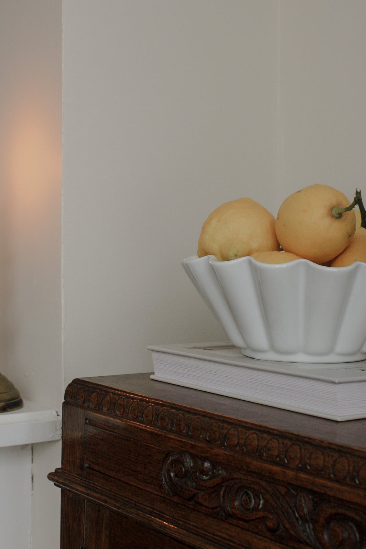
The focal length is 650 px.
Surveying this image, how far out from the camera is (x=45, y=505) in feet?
2.92

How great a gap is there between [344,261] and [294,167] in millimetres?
488

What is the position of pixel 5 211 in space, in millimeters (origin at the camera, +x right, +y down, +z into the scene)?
(-265, -94, 983)

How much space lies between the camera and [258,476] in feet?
1.61

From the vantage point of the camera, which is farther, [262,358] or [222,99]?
[222,99]

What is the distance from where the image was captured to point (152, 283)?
3.13ft

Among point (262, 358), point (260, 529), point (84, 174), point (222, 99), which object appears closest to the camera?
point (260, 529)

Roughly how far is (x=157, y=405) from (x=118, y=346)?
315 millimetres

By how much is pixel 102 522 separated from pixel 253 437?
25 cm

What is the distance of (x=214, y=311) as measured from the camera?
2.25ft

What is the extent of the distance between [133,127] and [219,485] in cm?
57

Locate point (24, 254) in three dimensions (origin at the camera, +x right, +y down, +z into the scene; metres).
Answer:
(-0.23, -0.03, 0.94)

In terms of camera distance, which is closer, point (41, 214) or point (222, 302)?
point (222, 302)

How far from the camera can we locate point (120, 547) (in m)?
0.63

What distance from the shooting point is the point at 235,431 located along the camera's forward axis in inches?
20.3

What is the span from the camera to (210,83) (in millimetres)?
1032

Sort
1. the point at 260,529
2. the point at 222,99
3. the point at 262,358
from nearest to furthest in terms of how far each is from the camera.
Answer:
1. the point at 260,529
2. the point at 262,358
3. the point at 222,99

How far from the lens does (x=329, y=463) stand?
1.44 feet

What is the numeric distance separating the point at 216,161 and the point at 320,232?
0.46 m

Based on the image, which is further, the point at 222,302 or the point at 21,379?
the point at 21,379

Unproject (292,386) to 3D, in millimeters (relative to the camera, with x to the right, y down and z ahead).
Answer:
(93, 95, 555)

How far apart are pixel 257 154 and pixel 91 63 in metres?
0.34

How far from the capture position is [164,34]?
38.4 inches
